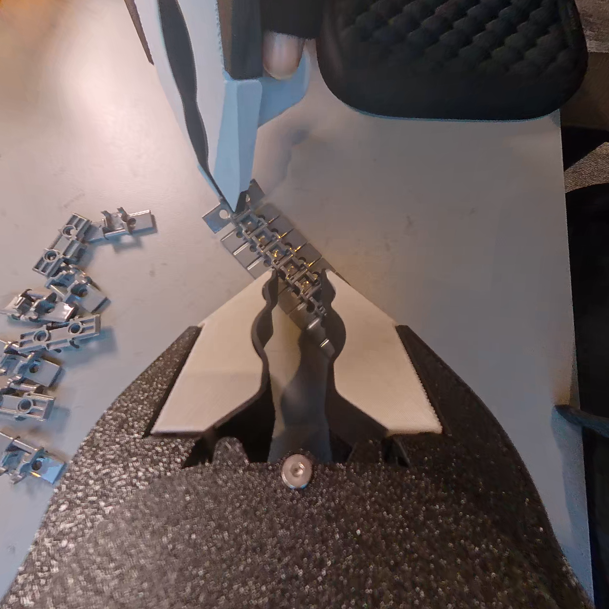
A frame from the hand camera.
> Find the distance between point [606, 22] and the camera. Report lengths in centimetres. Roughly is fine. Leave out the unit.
117
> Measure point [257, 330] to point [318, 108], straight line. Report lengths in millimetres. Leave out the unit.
167
